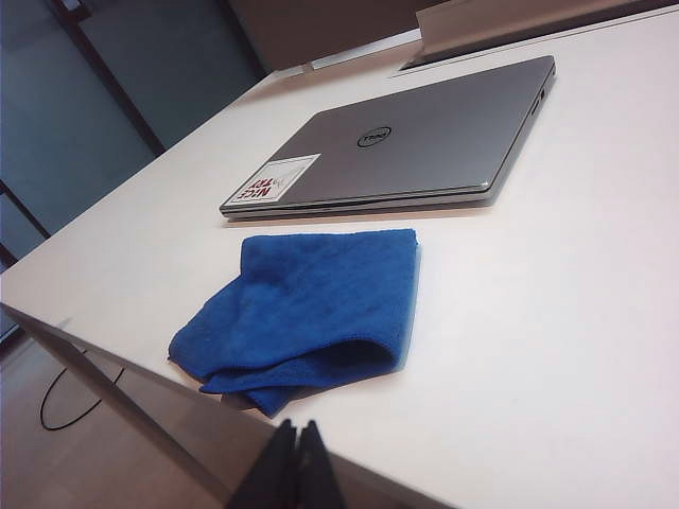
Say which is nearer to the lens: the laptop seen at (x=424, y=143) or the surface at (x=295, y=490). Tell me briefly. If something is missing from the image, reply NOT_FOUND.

The surface at (x=295, y=490) is closer.

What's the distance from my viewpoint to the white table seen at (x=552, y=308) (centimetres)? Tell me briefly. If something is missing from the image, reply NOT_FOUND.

26.7cm.

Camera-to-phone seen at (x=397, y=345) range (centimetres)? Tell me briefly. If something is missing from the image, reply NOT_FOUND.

NOT_FOUND

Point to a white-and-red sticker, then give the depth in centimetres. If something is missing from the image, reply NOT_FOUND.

(x=273, y=180), 54.8cm

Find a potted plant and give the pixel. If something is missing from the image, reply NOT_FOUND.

NOT_FOUND

